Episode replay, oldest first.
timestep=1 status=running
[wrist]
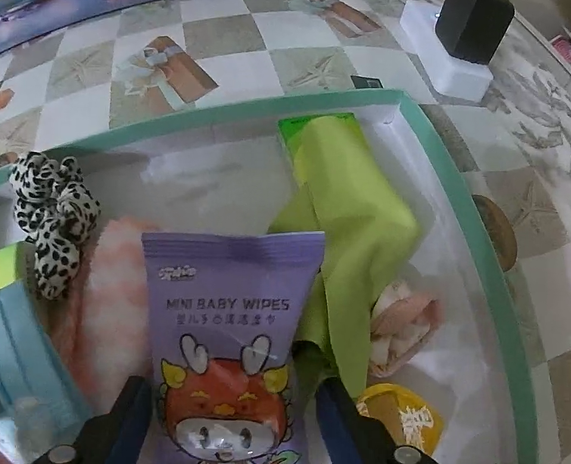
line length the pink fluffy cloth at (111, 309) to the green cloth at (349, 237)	10.1 cm
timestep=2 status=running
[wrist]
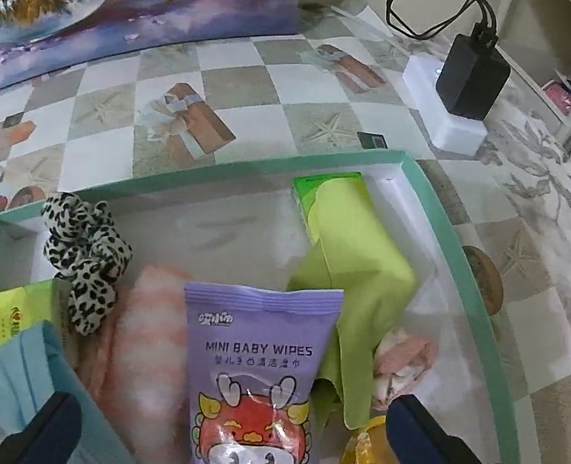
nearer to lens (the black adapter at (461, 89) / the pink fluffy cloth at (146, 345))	the pink fluffy cloth
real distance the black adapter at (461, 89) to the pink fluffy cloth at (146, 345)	29.8 cm
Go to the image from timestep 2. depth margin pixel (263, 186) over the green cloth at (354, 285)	6.8 cm
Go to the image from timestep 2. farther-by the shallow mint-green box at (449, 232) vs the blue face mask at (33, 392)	10.8 cm
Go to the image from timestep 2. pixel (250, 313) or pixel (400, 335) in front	pixel (250, 313)
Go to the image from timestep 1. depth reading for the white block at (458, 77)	25.8 cm
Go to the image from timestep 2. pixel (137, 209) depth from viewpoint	23.1 cm
